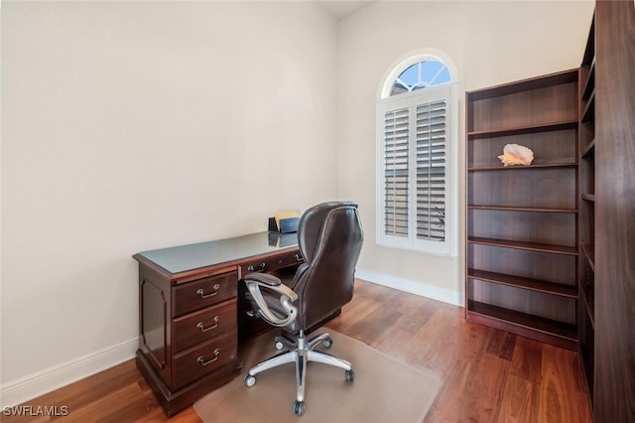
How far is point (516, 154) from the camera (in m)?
2.13
